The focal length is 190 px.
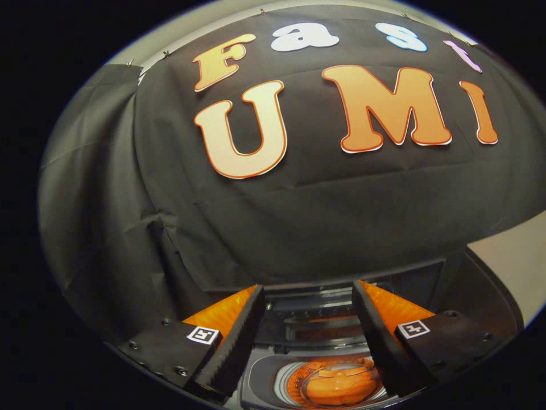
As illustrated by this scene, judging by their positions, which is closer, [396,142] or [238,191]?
[396,142]

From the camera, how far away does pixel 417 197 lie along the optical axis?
0.48m

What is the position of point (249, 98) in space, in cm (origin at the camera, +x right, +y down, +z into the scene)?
(-9.7, -41.3, 53.5)

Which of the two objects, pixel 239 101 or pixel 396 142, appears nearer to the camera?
pixel 396 142

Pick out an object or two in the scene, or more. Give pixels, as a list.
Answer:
- washing machine [330, 381]

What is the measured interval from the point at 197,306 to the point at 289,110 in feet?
3.21

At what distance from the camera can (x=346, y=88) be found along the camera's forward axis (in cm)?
43.6

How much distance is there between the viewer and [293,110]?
510mm

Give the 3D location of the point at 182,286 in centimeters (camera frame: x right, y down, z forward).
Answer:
(-41.6, 39.2, 68.0)

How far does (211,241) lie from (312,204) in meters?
0.47

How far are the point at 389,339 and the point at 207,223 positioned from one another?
0.78 meters

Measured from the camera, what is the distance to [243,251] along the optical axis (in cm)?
74.8

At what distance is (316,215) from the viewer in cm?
59.9

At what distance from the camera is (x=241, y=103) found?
55.1cm

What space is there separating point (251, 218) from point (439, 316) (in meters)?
0.65

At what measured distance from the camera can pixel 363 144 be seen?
48.0 centimetres

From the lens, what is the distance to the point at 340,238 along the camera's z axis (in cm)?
60.1

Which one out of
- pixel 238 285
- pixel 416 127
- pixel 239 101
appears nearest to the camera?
pixel 416 127
